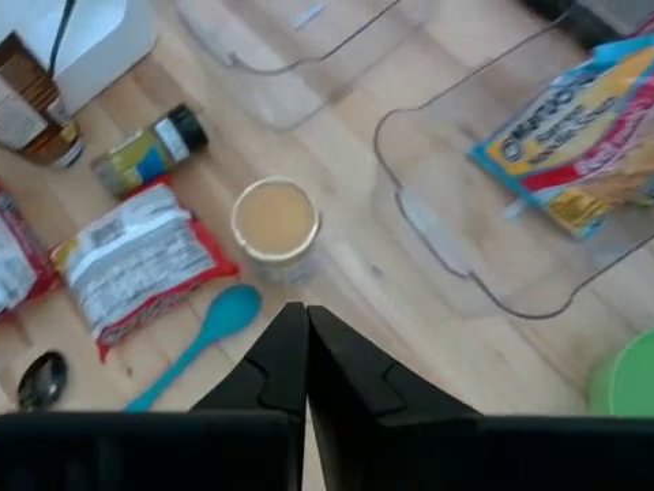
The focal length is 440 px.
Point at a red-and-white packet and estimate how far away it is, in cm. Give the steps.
Location: (136, 266)
Edges: (78, 305), (201, 222)
Span in pixels = √((201 − 78)² + (305 − 222)²) = 148 px
Physical span ≈ 12.5 cm
Depth = focal length × physical span / span in pixels = 440 × 12.5 / 148 = 37.2 cm
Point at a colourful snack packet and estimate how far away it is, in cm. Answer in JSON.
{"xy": [593, 124], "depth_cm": 31.9}
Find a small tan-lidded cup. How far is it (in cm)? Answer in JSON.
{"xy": [275, 220], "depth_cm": 29.4}
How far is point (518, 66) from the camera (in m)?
0.430
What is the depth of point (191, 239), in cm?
38.2
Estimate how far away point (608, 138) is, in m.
0.315
